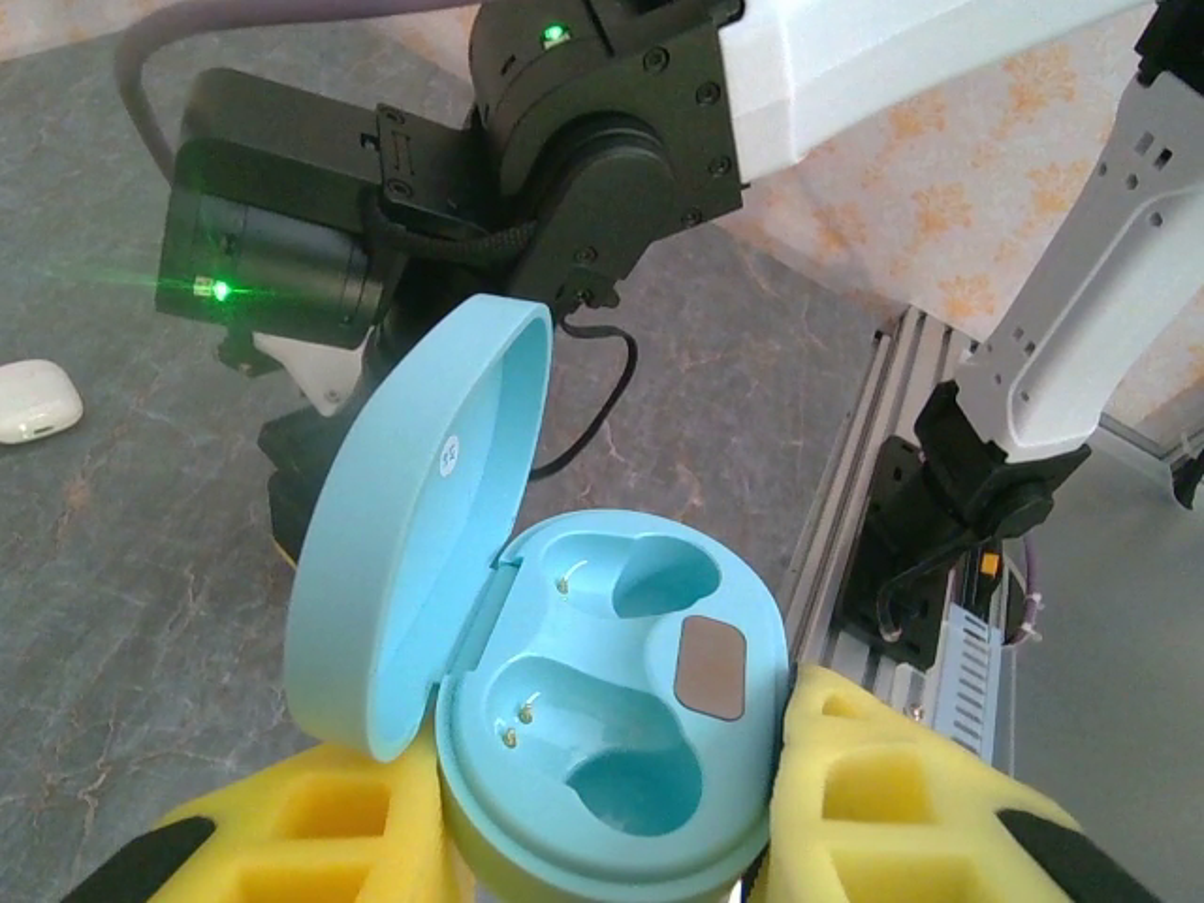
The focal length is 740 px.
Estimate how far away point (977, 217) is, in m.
0.68
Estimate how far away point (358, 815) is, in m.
0.07
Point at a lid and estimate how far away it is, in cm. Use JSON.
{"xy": [411, 525], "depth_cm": 6.0}
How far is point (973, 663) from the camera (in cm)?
49.1
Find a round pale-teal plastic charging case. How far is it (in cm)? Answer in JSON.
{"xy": [599, 785], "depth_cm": 8.1}
